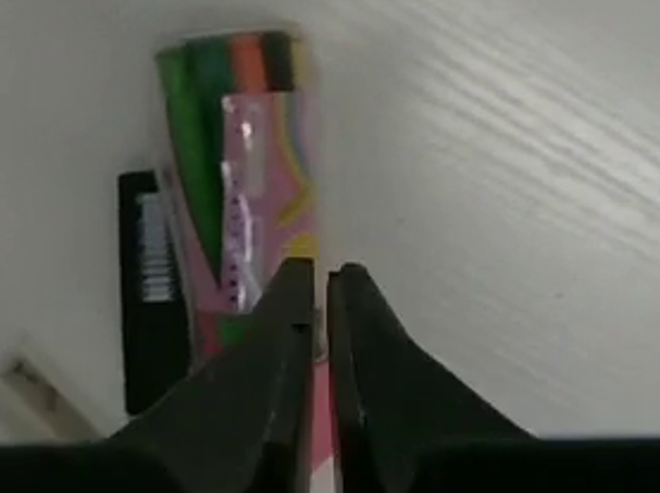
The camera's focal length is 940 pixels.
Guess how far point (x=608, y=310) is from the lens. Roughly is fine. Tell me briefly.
Close to 11 in.
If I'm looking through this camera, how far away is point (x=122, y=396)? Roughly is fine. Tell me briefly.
12 in, roughly.
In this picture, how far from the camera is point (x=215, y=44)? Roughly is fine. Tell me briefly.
I'd estimate 9 in.
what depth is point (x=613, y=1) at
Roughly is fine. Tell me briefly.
The depth is 11 in.
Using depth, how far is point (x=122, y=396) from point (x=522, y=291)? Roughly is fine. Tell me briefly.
About 5 in apart.
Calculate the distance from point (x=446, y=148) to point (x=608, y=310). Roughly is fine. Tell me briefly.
Roughly 3 in.
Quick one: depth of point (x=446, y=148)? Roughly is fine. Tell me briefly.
Estimated at 11 in.
